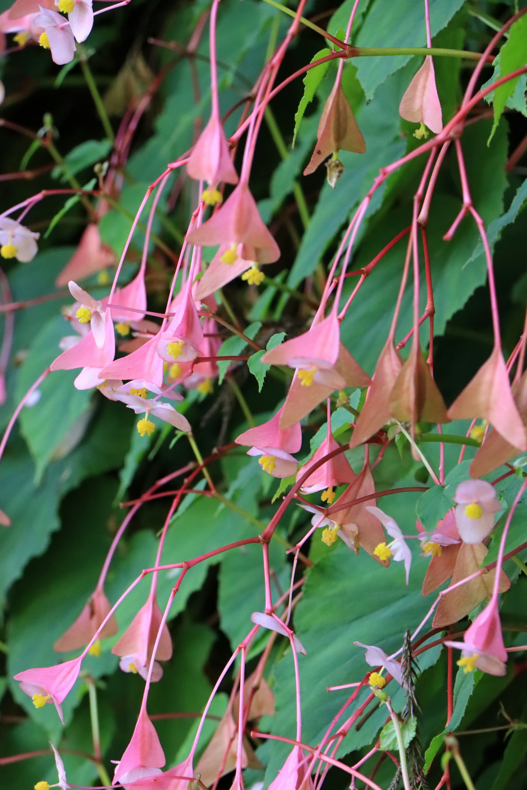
Can you estimate how far the begonia flower at <483, 643> is from the pink flower at <239, 228>? Answer in a sentence.
=> A string stretched from the pink flower at <239, 228> to the begonia flower at <483, 643> would measure 0.146m.
How wide is the drooping flower at <423, 100> where the fingers would close on it? Answer in a sentence.
=> The width across the drooping flower at <423, 100> works out to 0.015m.
Longest visible extent of the drooping flower at <423, 100>? Answer in a sentence.
=> In the real world, the longest dimension of the drooping flower at <423, 100> is about 0.030m.
how wide the pink flower at <239, 228> is? Tell me briefly.
=> Measured across, the pink flower at <239, 228> comes to 0.023m.
How much length does the pale pink flower at <475, 510> have? Answer in a sentence.
=> The actual length of the pale pink flower at <475, 510> is close to 0.019m.
Please, the length of the small green leaflet at <310, 87>? Answer in a sentence.
=> Measured end to end, the small green leaflet at <310, 87> is approximately 0.038m.
Any idea how wide the begonia flower at <483, 643> is? Tell me briefly.
=> Width-wise, the begonia flower at <483, 643> comes in at 0.018m.
I'm wondering whether the pale pink flower at <475, 510> is less wide than 0.03m. Answer yes or no.
=> Yes
